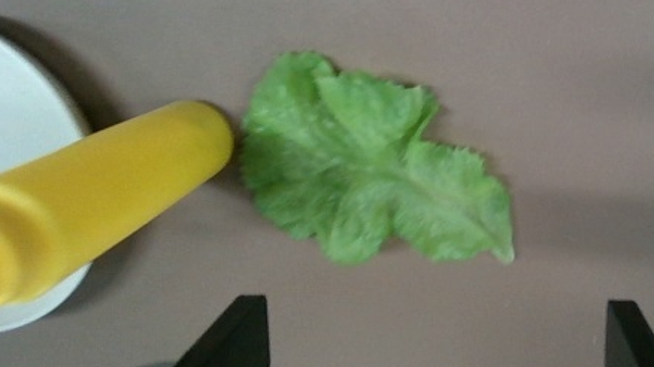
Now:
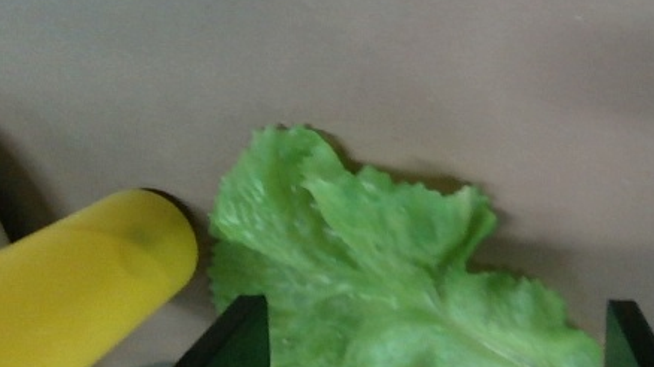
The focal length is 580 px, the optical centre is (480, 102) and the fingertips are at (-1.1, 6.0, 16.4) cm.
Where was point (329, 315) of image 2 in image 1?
[326, 183]
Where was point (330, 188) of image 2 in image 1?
[333, 81]
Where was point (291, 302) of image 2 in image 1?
[301, 173]
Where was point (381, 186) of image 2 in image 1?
[365, 81]
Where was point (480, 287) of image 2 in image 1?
[428, 154]
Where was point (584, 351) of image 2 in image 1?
[498, 199]
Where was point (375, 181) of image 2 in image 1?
[362, 78]
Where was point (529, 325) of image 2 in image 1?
[461, 181]
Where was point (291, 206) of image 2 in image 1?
[303, 104]
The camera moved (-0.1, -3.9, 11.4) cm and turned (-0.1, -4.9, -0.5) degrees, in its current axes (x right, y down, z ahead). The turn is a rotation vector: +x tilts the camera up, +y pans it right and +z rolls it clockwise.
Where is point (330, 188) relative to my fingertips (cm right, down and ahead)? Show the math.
Match in image 1: (333, 81)
Lens distortion: small
With the camera's turn undone = (333, 81) rotated by (0.1, 4.9, 0.5) degrees = (385, 79)
Disparity in y = 79 - 188 = -109 px
Pixels from centre = 79 - 102 = -23 px
Depth = (focal length × move down - pixels from centre × move ahead) / disparity = (580 × (-3.9) - (-23) × 11.4) / (-109) = (-2262 - (-262.2)) / (-109) = -1999.8 / (-109) = 18.3 cm
Right of the camera = (x - centre x) × depth / focal length = (330 - 480) × 18.3 / 580 = -4.7 cm
Down from the camera = (y - centre y) × depth / focal length = (188 - 102) × 18.3 / 580 = 2.7 cm
Offset = (right, down, depth) - fingertips = (-4.7, 2.7, 18.3) - (-1.1, 6.0, 16.4) = (-3.6, -3.3, 1.9) cm
Would the fingertips close on that exact spot? no
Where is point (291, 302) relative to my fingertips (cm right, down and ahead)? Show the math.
Match in image 1: (301, 173)
Lens distortion: small
With the camera's turn undone = (301, 173) rotated by (0.1, 4.9, 0.5) degrees = (353, 169)
Disparity in y = 169 - 302 = -133 px
Pixels from centre = 169 - 102 = 67 px
Depth = (focal length × move down - pixels from centre × move ahead) / disparity = (580 × (-3.9) - 67 × 11.4) / (-133) = (-2262 - 763.8) / (-133) = -3025.8 / (-133) = 22.8 cm
Right of the camera = (x - centre x) × depth / focal length = (291 - 480) × 22.8 / 580 = -7.4 cm
Down from the camera = (y - centre y) × depth / focal length = (302 - 102) × 22.8 / 580 = 7.9 cm
Offset = (right, down, depth) - fingertips = (-7.4, 7.9, 22.8) - (-1.1, 6.0, 16.4) = (-6.3, 1.9, 6.4) cm
Would the fingertips close on that exact spot? no
